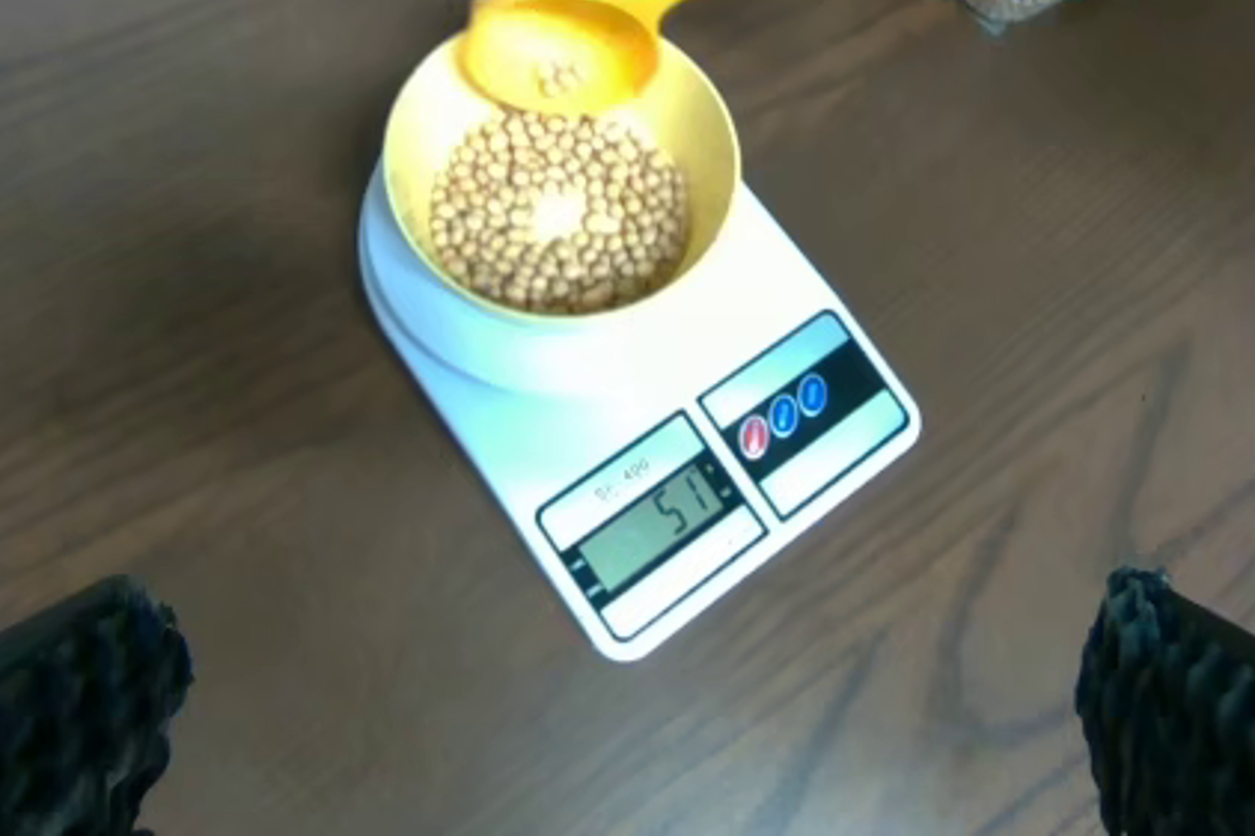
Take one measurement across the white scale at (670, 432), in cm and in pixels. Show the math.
Actual span ≈ 15.2 cm
Edge pixels: (463, 448), (776, 221)
Apparent span = √((776 - 463)² + (448 - 221)²) = 387 px
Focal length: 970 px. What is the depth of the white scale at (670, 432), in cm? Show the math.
Depth = focal length × actual span / apparent span = 970 × 15.2 / 387 = 38.1 cm
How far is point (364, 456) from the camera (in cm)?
36.1
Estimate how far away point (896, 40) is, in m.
0.46
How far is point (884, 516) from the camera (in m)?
0.37
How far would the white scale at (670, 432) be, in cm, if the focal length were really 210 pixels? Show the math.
Depth = focal length × actual span / apparent span = 210 × 15.2 / 387 = 8.2 cm
